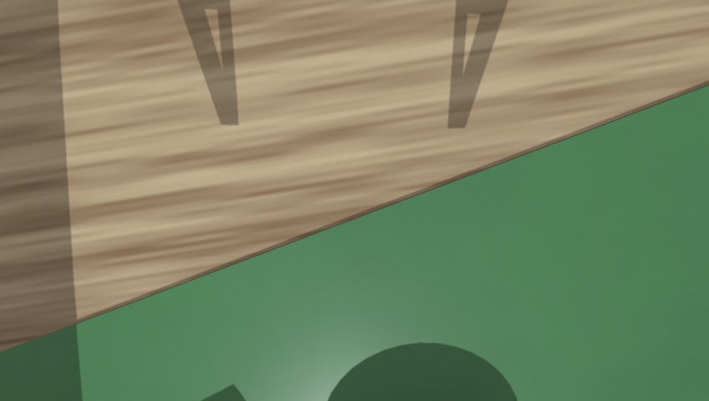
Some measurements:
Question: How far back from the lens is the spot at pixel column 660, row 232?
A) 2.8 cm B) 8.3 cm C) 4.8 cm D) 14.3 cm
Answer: D) 14.3 cm

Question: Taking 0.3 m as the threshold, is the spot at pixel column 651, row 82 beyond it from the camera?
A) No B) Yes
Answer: A) No

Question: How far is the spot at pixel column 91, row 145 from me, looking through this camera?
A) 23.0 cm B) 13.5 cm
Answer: B) 13.5 cm

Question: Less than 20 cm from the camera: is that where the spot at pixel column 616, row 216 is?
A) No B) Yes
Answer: B) Yes

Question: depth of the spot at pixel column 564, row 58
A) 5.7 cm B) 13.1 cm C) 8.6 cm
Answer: B) 13.1 cm

